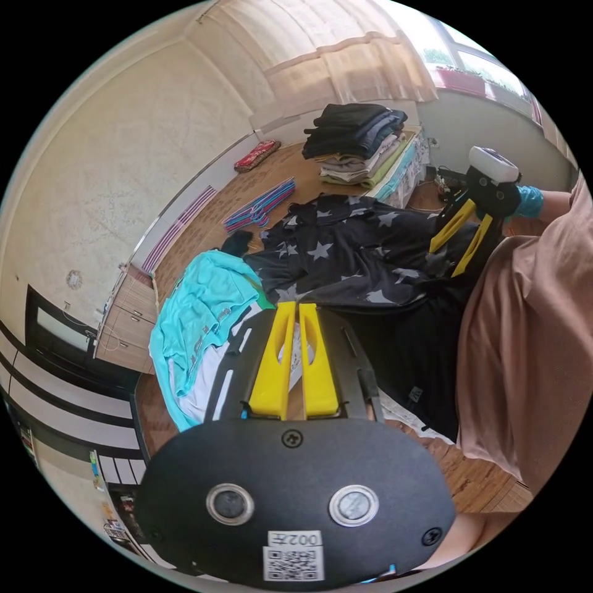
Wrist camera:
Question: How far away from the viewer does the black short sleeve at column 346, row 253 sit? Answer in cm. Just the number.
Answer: 50.0

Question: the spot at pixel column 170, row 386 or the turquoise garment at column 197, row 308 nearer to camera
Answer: spot at pixel column 170, row 386

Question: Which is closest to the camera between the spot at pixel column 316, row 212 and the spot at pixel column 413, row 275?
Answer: spot at pixel column 413, row 275

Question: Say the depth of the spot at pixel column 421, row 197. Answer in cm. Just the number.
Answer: 110.3

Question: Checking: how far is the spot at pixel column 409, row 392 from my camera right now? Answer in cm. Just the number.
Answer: 24.9

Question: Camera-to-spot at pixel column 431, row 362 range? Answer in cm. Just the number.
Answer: 23.3

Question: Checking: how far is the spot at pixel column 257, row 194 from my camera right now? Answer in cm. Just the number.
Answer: 112.2

